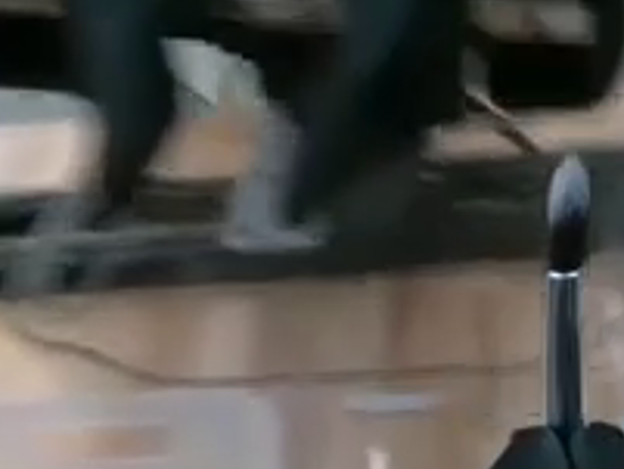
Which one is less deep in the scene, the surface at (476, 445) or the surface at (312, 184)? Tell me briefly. The surface at (312, 184) is closest.
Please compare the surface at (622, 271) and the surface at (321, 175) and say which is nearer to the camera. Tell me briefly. The surface at (321, 175) is in front.
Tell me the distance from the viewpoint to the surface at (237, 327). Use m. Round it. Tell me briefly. It's 0.52 metres away.
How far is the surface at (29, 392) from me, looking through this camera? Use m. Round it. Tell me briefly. Estimated at 0.51 metres.
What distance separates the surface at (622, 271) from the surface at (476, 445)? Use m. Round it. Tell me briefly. It's about 0.14 metres.
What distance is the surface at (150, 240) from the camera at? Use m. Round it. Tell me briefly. The depth is 0.56 metres.
